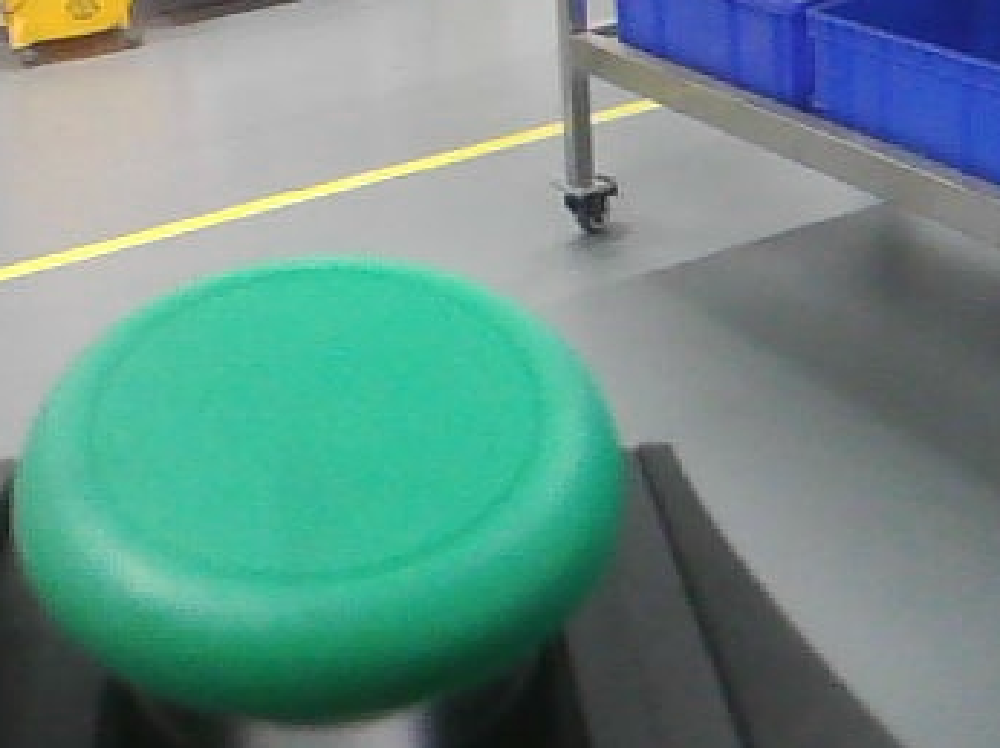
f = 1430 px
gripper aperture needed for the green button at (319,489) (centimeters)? 3.6
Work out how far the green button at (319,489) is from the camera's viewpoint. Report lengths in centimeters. 8.3
